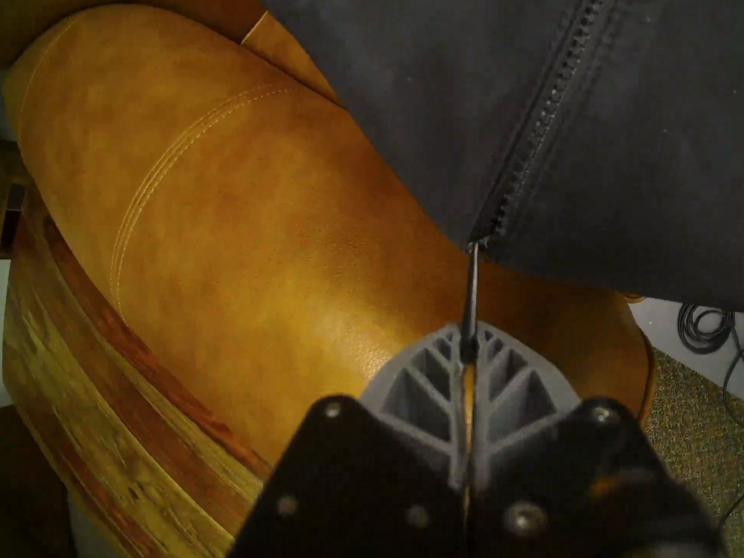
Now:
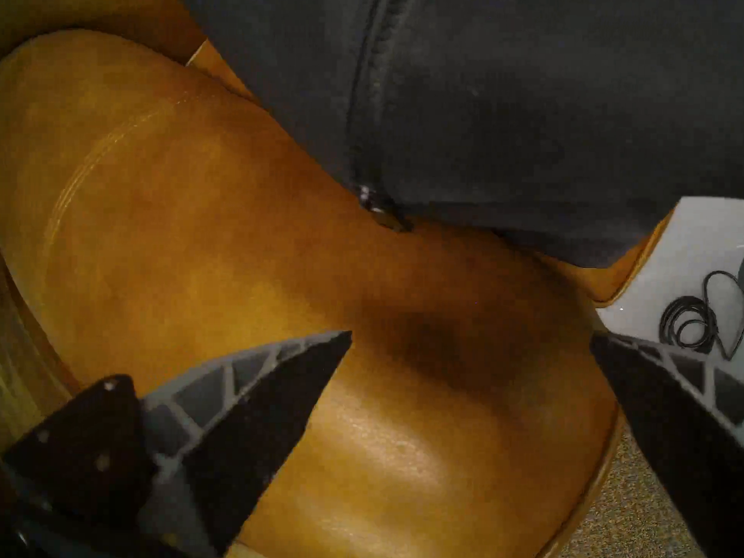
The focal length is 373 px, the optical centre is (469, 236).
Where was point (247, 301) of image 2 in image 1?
[339, 294]
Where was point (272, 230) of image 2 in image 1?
[359, 232]
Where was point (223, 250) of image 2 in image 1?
[315, 248]
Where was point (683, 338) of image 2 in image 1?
[701, 327]
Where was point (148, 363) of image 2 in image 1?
[243, 344]
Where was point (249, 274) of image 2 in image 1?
[340, 270]
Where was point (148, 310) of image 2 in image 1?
[244, 298]
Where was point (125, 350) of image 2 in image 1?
[218, 332]
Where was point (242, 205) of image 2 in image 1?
[330, 206]
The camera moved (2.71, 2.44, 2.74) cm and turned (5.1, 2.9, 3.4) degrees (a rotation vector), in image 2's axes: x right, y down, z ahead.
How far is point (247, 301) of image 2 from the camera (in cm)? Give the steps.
Match in image 1: (339, 294)
Lens distortion: too large to triangulate
Depth ~ 17.4 cm
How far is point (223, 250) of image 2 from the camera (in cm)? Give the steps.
Match in image 1: (315, 248)
Lens distortion: too large to triangulate
Depth ~ 18.3 cm
